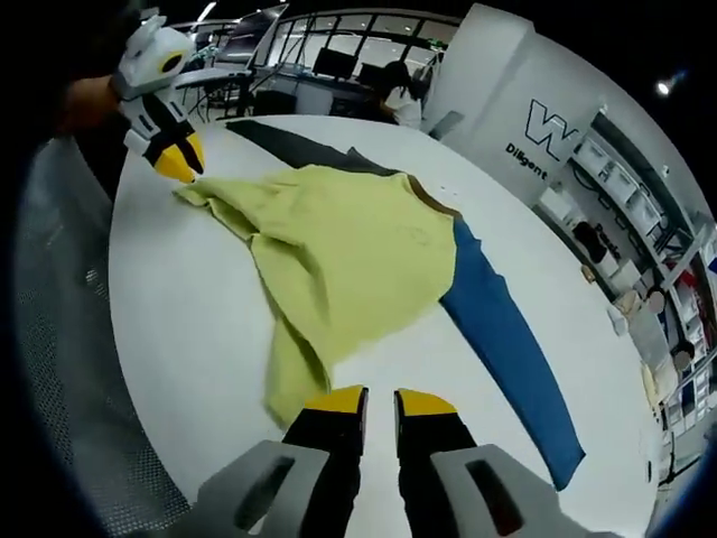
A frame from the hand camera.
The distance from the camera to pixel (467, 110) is 71 inches.
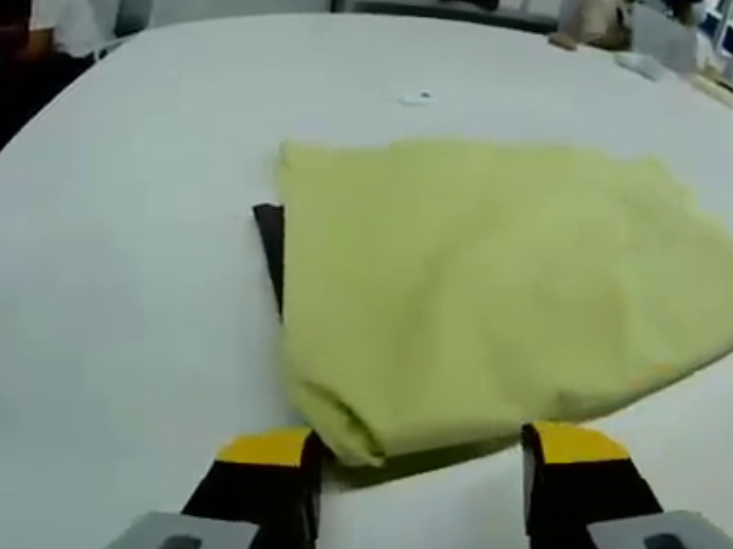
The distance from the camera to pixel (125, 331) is 7 inches.
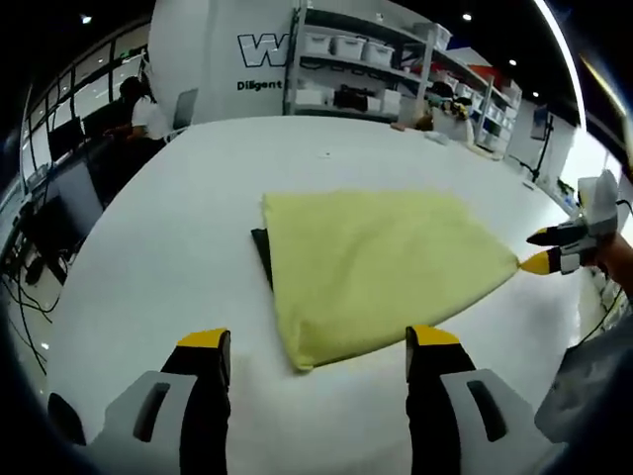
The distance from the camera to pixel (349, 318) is 7 inches.
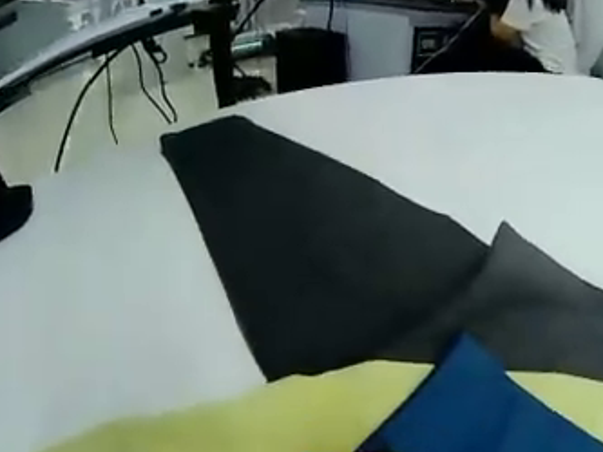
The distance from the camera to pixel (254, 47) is 148 inches.
